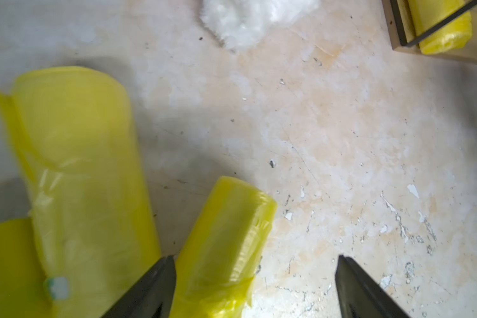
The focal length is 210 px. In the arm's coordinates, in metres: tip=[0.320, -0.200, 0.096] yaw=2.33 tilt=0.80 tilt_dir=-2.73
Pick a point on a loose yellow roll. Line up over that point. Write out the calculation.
Loose yellow roll: pixel (222, 239)
Going straight down, the gripper lands at: (239, 253)
Offset right in the image ≈ -0.010 m
Offset up in the image ≈ 0.008 m
Image right, in the arm's axes = (cos(yaw), sin(yaw)) = (cos(2.33), sin(2.33)) = (-0.688, 0.725)
Image up, in the arm's axes = (-sin(yaw), cos(yaw)) = (-0.725, -0.688)
Move = offset right × image right + offset up × image up = -0.010 × (-0.688, 0.725) + 0.008 × (-0.725, -0.688) = (0.001, -0.013) m
Goal = tip + move = (0.320, -0.200) + (0.001, -0.013) = (0.321, -0.213) m
Distance to move = √(0.001² + (-0.013)²) = 0.013 m
Lined up already (within 0.02 m)? 0.013 < 0.02, so yes
